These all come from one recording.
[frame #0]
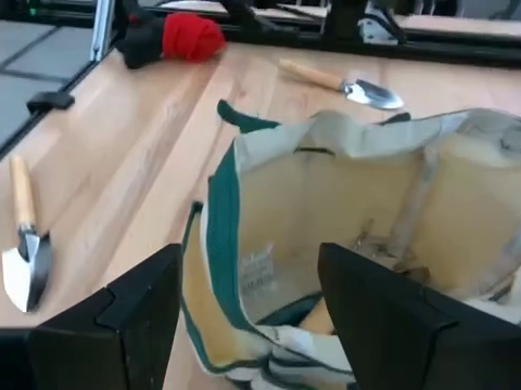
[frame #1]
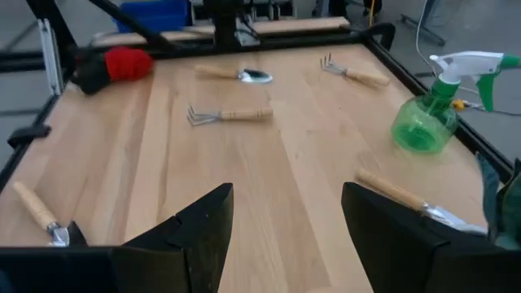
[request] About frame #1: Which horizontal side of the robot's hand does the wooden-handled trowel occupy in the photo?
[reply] Left.
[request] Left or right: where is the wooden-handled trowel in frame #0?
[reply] Left.
